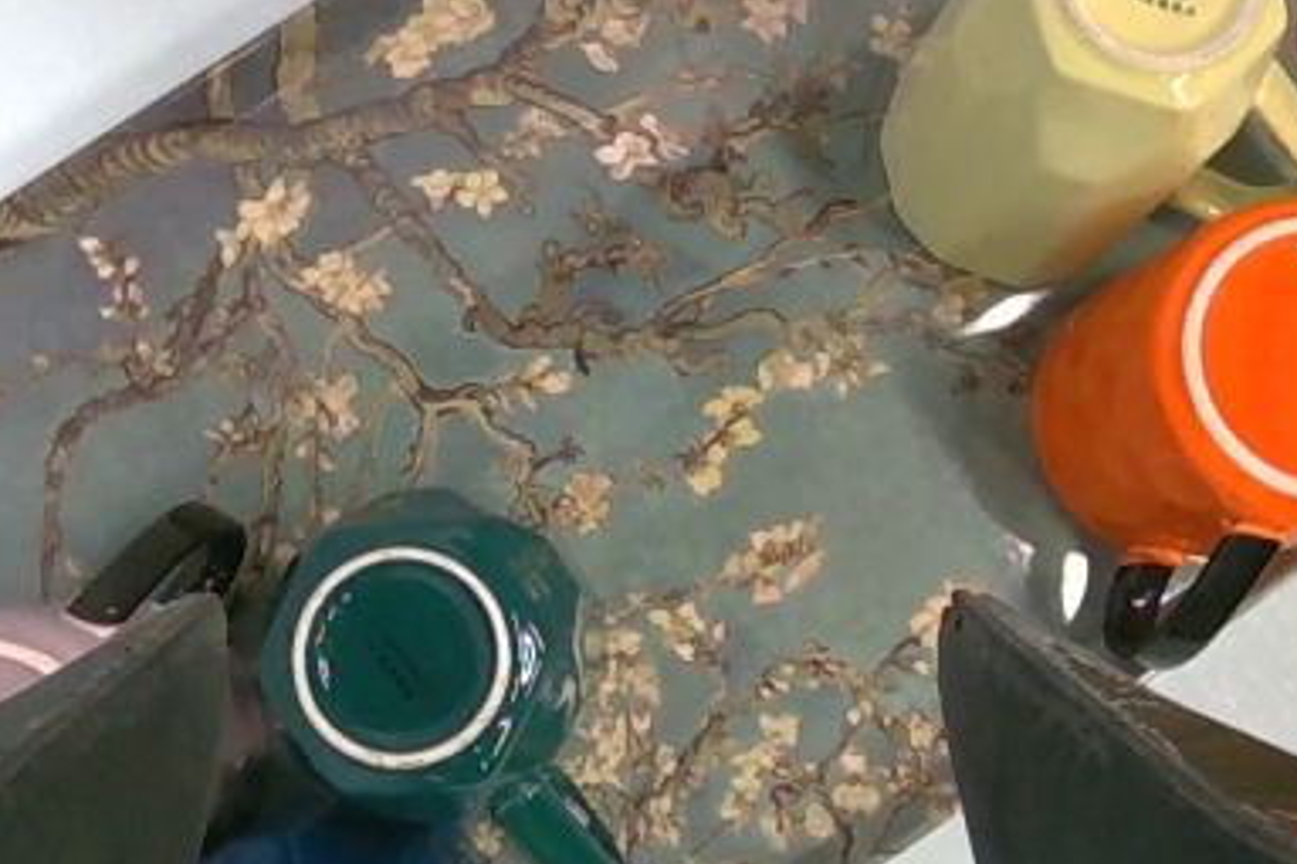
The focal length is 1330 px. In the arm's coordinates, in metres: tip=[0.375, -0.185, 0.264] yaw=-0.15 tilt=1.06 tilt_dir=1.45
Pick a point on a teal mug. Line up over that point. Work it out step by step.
Teal mug: pixel (401, 655)
Going straight down, the gripper lands at: (626, 672)
Offset right in the image ≈ -0.046 m
Offset up in the image ≈ 0.002 m
Image right, in the arm's axes = (cos(yaw), sin(yaw)) = (cos(-0.15), sin(-0.15)) = (0.989, -0.149)
Image up, in the arm's axes = (-sin(yaw), cos(yaw)) = (0.149, 0.989)
Move = offset right · image right + offset up · image up = -0.046 · (0.989, -0.149) + 0.002 · (0.149, 0.989) = (-0.045, 0.009) m
Goal = tip + move = (0.375, -0.185) + (-0.045, 0.009) = (0.330, -0.176) m
Length of the move = √((-0.045)² + 0.009²) = 0.046 m
Already lined up (within 0.02 m)? 0.046 ≥ 0.02, so no
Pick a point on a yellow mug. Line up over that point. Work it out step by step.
Yellow mug: pixel (1095, 52)
Going straight down, the gripper lands at: (626, 672)
Offset right in the image ≈ 0.110 m
Offset up in the image ≈ 0.137 m
Image right, in the arm's axes = (cos(yaw), sin(yaw)) = (cos(-0.15), sin(-0.15)) = (0.989, -0.149)
Image up, in the arm's axes = (-sin(yaw), cos(yaw)) = (0.149, 0.989)
Move = offset right · image right + offset up · image up = 0.110 · (0.989, -0.149) + 0.137 · (0.149, 0.989) = (0.129, 0.119) m
Goal = tip + move = (0.375, -0.185) + (0.129, 0.119) = (0.504, -0.066) m
Length of the move = √(0.129² + 0.119²) = 0.176 m
Already lined up (within 0.02 m)? 0.176 ≥ 0.02, so no
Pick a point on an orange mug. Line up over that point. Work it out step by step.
Orange mug: pixel (1264, 364)
Going straight down, the gripper lands at: (626, 672)
Offset right in the image ≈ 0.156 m
Offset up in the image ≈ 0.071 m
Image right, in the arm's axes = (cos(yaw), sin(yaw)) = (cos(-0.15), sin(-0.15)) = (0.989, -0.149)
Image up, in the arm's axes = (-sin(yaw), cos(yaw)) = (0.149, 0.989)
Move = offset right · image right + offset up · image up = 0.156 · (0.989, -0.149) + 0.071 · (0.149, 0.989) = (0.165, 0.047) m
Goal = tip + move = (0.375, -0.185) + (0.165, 0.047) = (0.540, -0.138) m
Length of the move = √(0.165² + 0.047²) = 0.172 m
Already lined up (within 0.02 m)? 0.172 ≥ 0.02, so no
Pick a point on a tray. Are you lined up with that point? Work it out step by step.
Tray: pixel (519, 221)
Going straight down, the gripper lands at: (626, 672)
Offset right in the image ≈ -0.032 m
Offset up in the image ≈ 0.138 m
Image right, in the arm's axes = (cos(yaw), sin(yaw)) = (cos(-0.15), sin(-0.15)) = (0.989, -0.149)
Image up, in the arm's axes = (-sin(yaw), cos(yaw)) = (0.149, 0.989)
Move = offset right · image right + offset up · image up = -0.032 · (0.989, -0.149) + 0.138 · (0.149, 0.989) = (-0.011, 0.141) m
Goal = tip + move = (0.375, -0.185) + (-0.011, 0.141) = (0.364, -0.044) m
Length of the move = √((-0.011)² + 0.141²) = 0.141 m
Lined up (within 0.02 m)? 0.141 ≥ 0.02, so no
